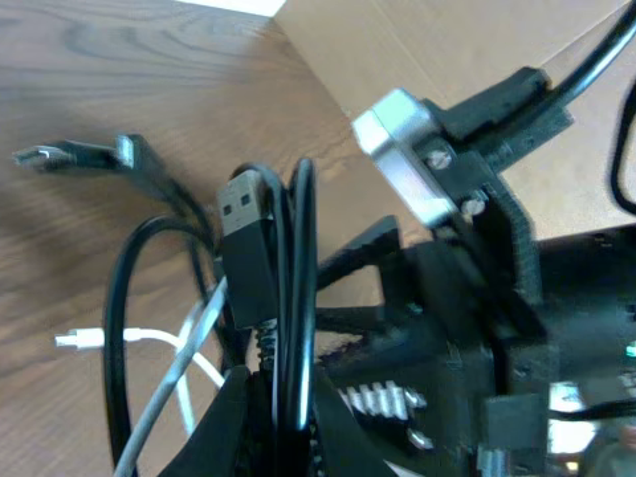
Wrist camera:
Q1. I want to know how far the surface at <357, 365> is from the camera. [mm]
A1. I'd estimate 146 mm.

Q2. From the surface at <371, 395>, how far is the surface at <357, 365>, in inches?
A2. They're about 0.5 in apart.

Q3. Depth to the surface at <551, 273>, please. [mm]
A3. Maybe 164 mm.

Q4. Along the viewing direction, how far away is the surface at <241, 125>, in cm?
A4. Maybe 57.5 cm.

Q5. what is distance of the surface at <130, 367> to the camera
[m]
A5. The camera is 0.293 m from the surface at <130, 367>.

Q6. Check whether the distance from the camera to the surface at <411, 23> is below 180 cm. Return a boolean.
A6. true

